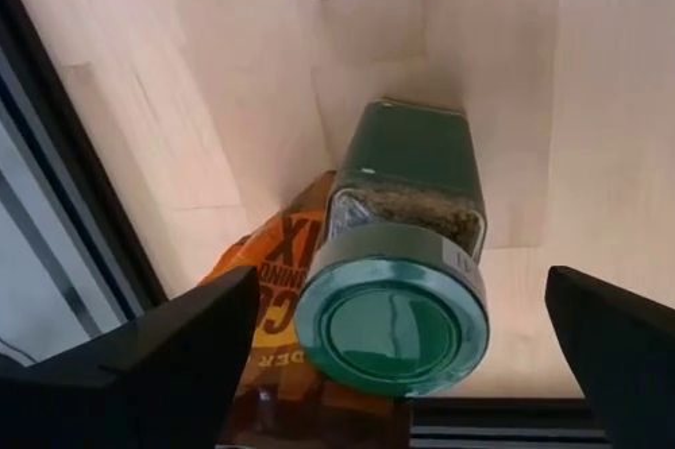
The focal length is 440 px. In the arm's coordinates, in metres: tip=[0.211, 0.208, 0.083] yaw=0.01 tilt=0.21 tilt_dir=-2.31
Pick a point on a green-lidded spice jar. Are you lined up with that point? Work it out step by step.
Green-lidded spice jar: pixel (398, 317)
Going straight down, the gripper lands at: (408, 287)
Error right in the picture ≈ -0.001 m
Error up in the picture ≈ 0.003 m
Picture right, in the arm's axes = (cos(yaw), sin(yaw)) = (cos(0.01), sin(0.01)) = (1.000, 0.010)
Picture up, in the arm's axes = (-sin(yaw), cos(yaw)) = (-0.010, 1.000)
Move = error right × picture right + error up × picture up = -0.001 × (1.000, 0.010) + 0.003 × (-0.010, 1.000) = (-0.001, 0.003) m
Target = tip + move = (0.211, 0.208) + (-0.001, 0.003) = (0.210, 0.211) m
Distance to move = √((-0.001)² + 0.003²) = 0.003 m
Lined up (within 0.02 m)? 0.003 < 0.02, so yes
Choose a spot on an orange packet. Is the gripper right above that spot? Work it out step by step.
Orange packet: pixel (277, 294)
Going straight down, the gripper lands at: (408, 287)
Error right in the picture ≈ -0.043 m
Error up in the picture ≈ -0.023 m
Picture right, in the arm's axes = (cos(yaw), sin(yaw)) = (cos(0.01), sin(0.01)) = (1.000, 0.010)
Picture up, in the arm's axes = (-sin(yaw), cos(yaw)) = (-0.010, 1.000)
Move = error right × picture right + error up × picture up = -0.043 × (1.000, 0.010) + (-0.023) × (-0.010, 1.000) = (-0.043, -0.023) m
Target = tip + move = (0.211, 0.208) + (-0.043, -0.023) = (0.168, 0.185) m
Distance to move = √((-0.043)² + (-0.023)²) = 0.049 m
Lined up (within 0.02 m)? 0.049 ≥ 0.02, so no
